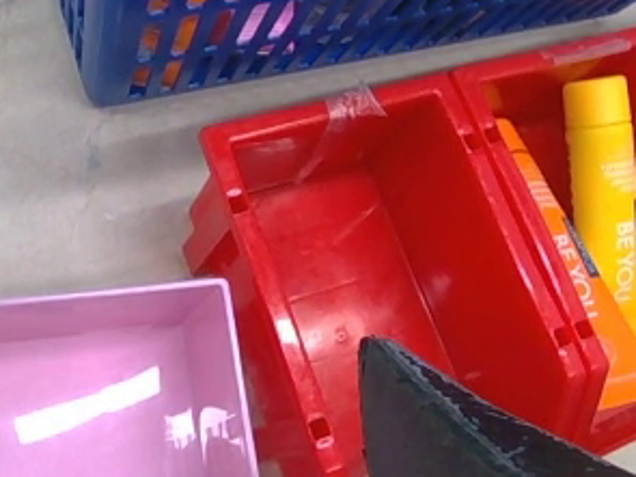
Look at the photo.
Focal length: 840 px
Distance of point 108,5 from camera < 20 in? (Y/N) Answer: Y
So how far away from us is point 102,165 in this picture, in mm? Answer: approximately 393 mm
